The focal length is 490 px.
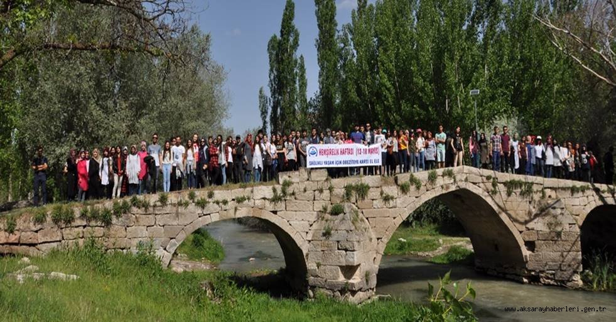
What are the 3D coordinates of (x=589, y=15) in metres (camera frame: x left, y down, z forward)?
(-9.27, -4.80, 16.20)

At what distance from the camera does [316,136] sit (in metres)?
15.6

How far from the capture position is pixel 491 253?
19000 millimetres

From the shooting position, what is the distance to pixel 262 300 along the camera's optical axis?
477 inches

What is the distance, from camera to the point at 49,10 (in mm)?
9867

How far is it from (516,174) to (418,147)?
13.0 ft

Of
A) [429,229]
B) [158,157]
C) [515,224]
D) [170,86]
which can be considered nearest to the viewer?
[158,157]

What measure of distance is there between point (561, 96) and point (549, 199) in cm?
1099

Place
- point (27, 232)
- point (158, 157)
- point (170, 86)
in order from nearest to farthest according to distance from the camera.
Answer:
point (27, 232) < point (158, 157) < point (170, 86)

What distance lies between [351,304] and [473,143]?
7702 millimetres

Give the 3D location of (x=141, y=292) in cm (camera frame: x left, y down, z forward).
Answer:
(327, 259, 966)

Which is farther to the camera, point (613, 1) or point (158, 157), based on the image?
point (613, 1)

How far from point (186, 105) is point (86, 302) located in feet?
51.4

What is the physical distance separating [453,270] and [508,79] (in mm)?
11144

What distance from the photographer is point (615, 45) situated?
79.3 ft

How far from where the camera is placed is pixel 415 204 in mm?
15133

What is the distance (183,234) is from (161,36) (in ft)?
16.3

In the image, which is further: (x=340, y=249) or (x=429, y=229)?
(x=429, y=229)

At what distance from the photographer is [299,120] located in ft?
110

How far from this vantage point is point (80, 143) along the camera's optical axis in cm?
1952

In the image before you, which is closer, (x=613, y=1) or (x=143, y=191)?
(x=143, y=191)

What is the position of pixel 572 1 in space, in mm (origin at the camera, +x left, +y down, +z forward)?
(-15002, -9029, 27828)

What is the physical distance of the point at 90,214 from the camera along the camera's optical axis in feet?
38.7
